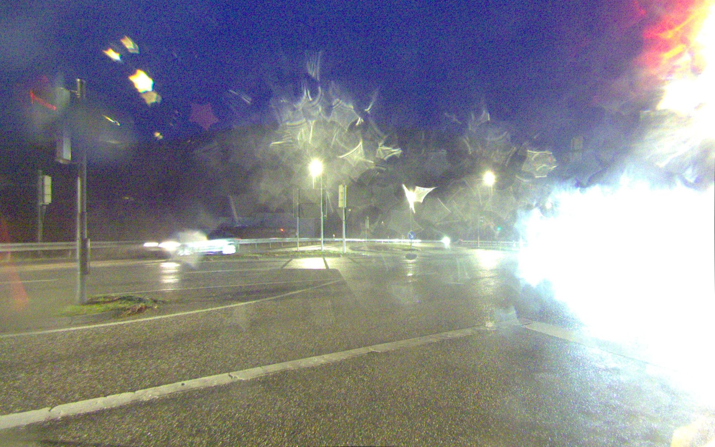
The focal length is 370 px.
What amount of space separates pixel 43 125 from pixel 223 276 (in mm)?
4955

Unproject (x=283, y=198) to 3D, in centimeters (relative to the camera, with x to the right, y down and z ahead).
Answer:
(-403, -140, 1929)

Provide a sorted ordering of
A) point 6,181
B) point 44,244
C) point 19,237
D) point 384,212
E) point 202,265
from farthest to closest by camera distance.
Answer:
point 6,181, point 384,212, point 19,237, point 44,244, point 202,265

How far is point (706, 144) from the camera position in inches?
610

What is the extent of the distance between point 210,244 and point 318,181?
251 inches

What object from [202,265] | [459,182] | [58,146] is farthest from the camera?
[459,182]

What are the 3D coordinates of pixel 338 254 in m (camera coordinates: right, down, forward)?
(-1.00, 1.25, 16.61)

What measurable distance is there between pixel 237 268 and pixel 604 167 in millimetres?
17549

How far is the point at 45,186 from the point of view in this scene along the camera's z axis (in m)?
15.8

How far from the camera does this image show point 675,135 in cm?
1613

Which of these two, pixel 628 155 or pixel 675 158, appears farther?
pixel 628 155

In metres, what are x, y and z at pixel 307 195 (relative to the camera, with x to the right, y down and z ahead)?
(-2.85, -1.61, 19.59)

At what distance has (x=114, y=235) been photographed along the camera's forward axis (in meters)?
21.4

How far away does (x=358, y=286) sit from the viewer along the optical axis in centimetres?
851

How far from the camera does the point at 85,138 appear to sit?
20.1 feet

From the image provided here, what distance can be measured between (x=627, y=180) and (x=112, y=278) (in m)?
21.0

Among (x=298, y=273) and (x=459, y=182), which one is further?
(x=459, y=182)

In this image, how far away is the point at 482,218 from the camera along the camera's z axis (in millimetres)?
34626

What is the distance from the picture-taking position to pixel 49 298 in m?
6.22

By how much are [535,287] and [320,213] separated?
12.9 m

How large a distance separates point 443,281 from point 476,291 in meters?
1.45

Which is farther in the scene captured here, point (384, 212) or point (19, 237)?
point (384, 212)

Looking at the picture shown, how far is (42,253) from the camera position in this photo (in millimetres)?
16999
